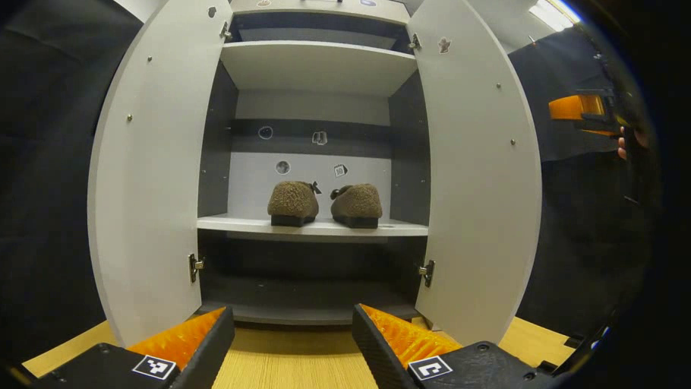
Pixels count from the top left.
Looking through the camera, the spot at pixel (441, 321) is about 38.3 cm away.
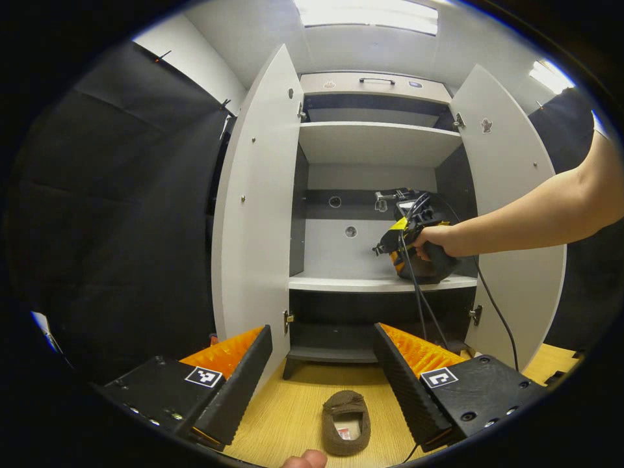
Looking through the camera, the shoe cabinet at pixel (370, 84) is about 50.7 cm away.
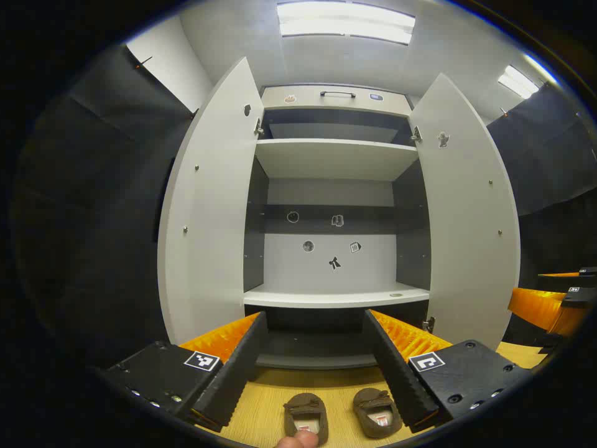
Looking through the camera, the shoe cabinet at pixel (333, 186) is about 72.6 cm away.
